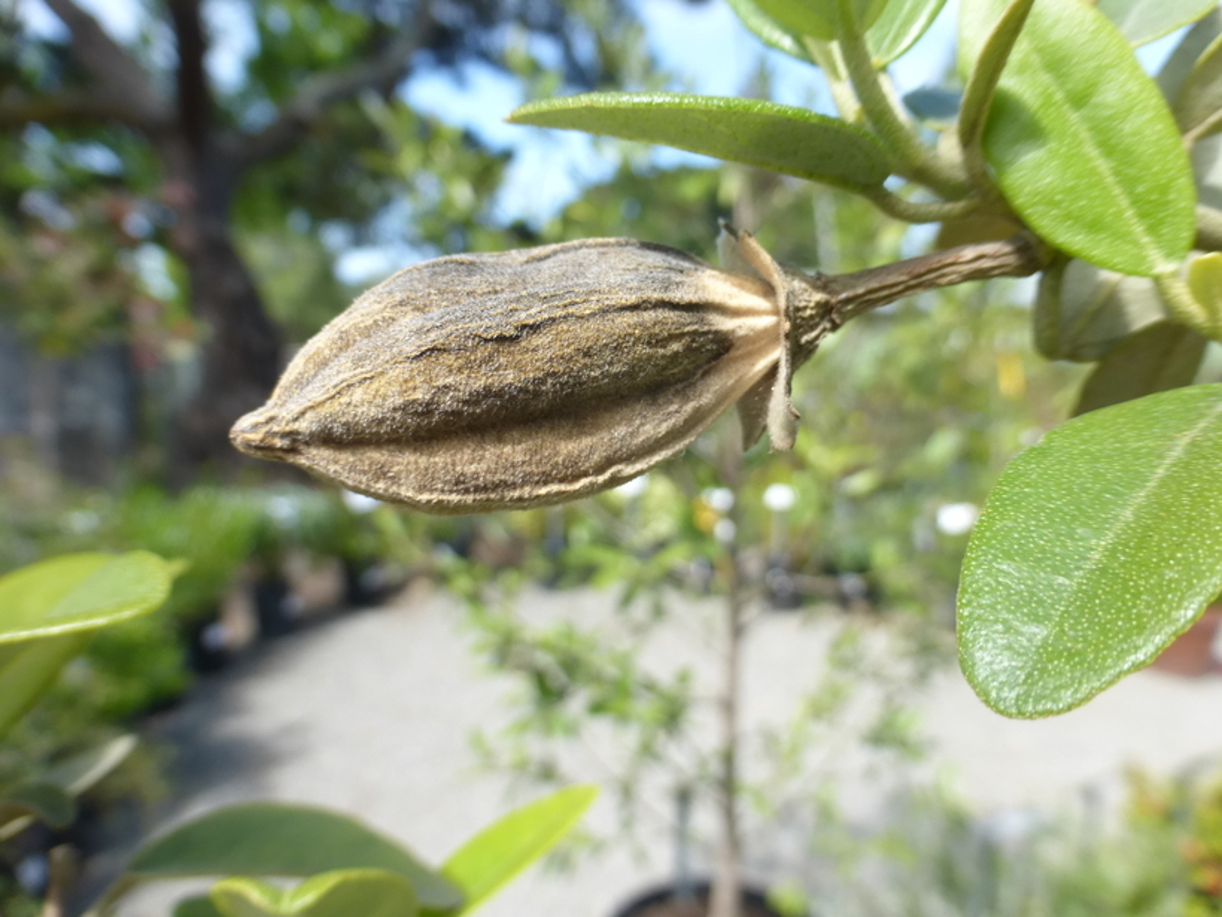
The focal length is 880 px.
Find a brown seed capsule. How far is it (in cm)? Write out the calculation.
Pixel: (531, 373)
Endpoints: (231, 436), (786, 324)
Apparent size = √((786 - 231)² + (436 - 324)²) = 566 px
Physical size ≈ 4.0 cm
Distance from the camera = focal length · physical size / apparent size = 880 · 4.0 / 566 = 6.2 cm
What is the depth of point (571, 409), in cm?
6.2
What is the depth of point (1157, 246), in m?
0.06
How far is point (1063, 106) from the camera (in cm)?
5.9
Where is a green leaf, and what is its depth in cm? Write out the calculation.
Pixel: (726, 131)
Endpoints: (520, 108), (887, 158)
Apparent size = √((887 - 520)² + (158 - 108)²) = 370 px
Physical size ≈ 2.5 cm
Distance from the camera = focal length · physical size / apparent size = 880 · 2.5 / 370 = 5.9 cm
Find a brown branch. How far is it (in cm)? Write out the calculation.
Pixel: (900, 284)
Endpoints: (793, 313), (1043, 245)
Apparent size = √((1043 - 793)² + (313 - 245)²) = 259 px
Physical size ≈ 1.9 cm
Distance from the camera = focal length · physical size / apparent size = 880 · 1.9 / 259 = 6.5 cm
